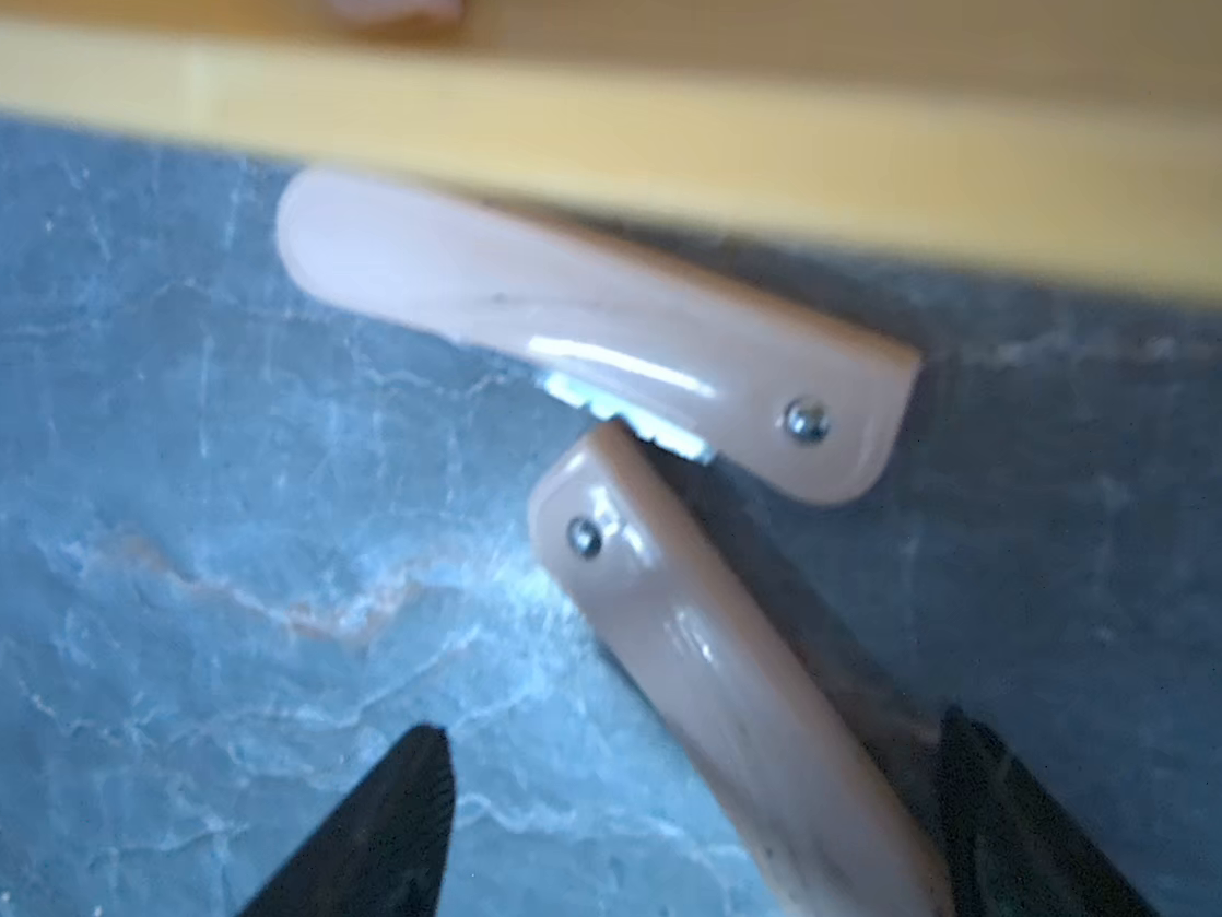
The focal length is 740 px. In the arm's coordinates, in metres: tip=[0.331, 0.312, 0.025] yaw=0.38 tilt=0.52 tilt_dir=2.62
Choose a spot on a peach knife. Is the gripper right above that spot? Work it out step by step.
Peach knife: at (657, 600)
Where the gripper would land: (707, 741)
Error right in the picture ≈ -0.007 m
Error up in the picture ≈ 0.018 m
Picture right, in the arm's axes = (cos(yaw), sin(yaw)) = (cos(0.38), sin(0.38)) = (0.929, 0.371)
Picture up, in the arm's axes = (-sin(yaw), cos(yaw)) = (-0.371, 0.929)
Move = error right × picture right + error up × picture up = -0.007 × (0.929, 0.371) + 0.018 × (-0.371, 0.929) = (-0.013, 0.014) m
Target = tip + move = (0.331, 0.312) + (-0.013, 0.014) = (0.318, 0.326) m
Distance to move = √((-0.013)² + 0.014²) = 0.019 m
Lined up (within 0.02 m)? 0.019 < 0.02, so yes
